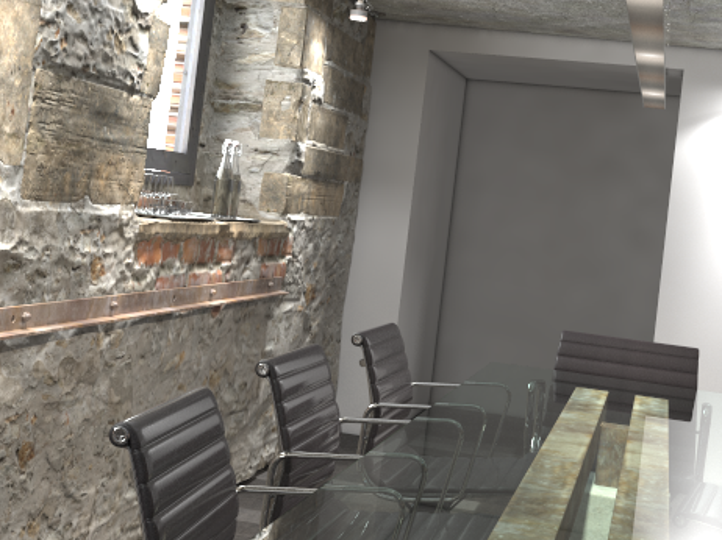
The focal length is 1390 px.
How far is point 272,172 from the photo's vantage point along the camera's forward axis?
19.3 feet

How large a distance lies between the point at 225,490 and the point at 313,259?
394 centimetres

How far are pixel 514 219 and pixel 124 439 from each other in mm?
6405

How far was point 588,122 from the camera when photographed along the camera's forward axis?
27.1ft

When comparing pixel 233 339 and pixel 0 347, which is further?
pixel 233 339

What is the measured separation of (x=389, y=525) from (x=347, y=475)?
359mm

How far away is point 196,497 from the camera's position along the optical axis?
7.63 feet

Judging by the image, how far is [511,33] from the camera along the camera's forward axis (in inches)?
275

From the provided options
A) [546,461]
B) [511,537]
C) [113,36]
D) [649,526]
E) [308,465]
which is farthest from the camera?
[113,36]

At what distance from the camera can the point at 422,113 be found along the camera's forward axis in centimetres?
712

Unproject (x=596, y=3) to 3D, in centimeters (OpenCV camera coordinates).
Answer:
(100, -113, 581)

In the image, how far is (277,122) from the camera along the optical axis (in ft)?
19.3

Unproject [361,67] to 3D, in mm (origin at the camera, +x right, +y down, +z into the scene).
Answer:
(4, -1010, 6867)

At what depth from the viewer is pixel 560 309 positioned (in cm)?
833

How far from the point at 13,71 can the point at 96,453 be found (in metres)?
1.32

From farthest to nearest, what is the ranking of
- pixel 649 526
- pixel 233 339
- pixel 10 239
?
pixel 233 339, pixel 10 239, pixel 649 526

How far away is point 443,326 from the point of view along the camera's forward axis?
334 inches

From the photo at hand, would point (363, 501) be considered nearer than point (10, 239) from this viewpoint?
Yes

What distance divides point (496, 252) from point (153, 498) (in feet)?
21.0

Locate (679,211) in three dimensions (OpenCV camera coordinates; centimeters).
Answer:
(158, -29, 683)

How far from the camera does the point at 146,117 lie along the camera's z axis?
4191 millimetres

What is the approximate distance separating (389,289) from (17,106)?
3927mm

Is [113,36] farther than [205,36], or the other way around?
[205,36]
